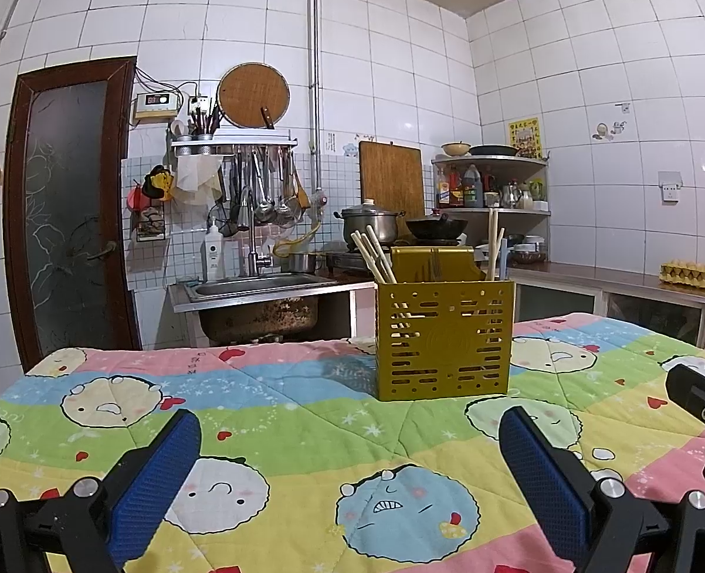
<question>How far from the camera would you say point <386, 166> is (millimeters)? Roughly is fine. Format: JSON</question>
<answer>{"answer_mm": 1966}</answer>
<question>For this image, determine the depth of the cartoon-print quilt at pixel <288, 441>. [millimeters] Roughly is fine. Format: JSON</question>
<answer>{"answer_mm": 298}</answer>
<question>How far does the camera sit from point <169, 536> (millimeters)? Roughly is fine. Format: JSON</question>
<answer>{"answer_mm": 168}</answer>
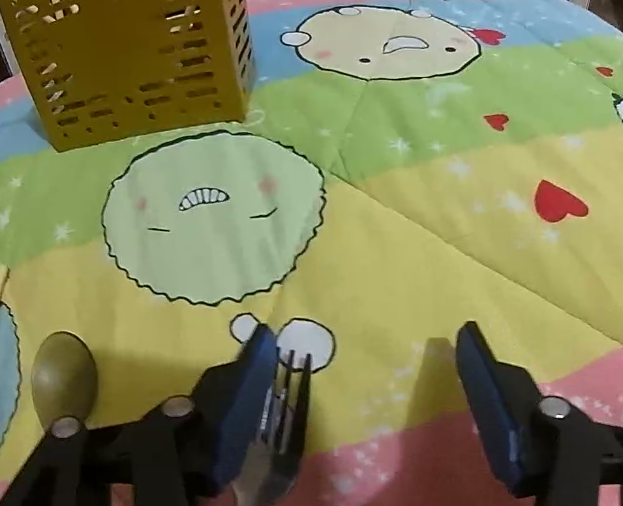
<question>How far from the camera would you say point <535, 242> is (millimeters)? Roughly is fine. Format: JSON</question>
<answer>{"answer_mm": 148}</answer>
<question>For this image, determine the depth of the dark spoon at pixel <62, 375>. [millimeters] Roughly is fine. Format: JSON</question>
<answer>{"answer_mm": 130}</answer>
<question>How far does the camera sit from point <121, 435> (millimeters)? Roughly is fine. Format: JSON</question>
<answer>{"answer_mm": 75}</answer>
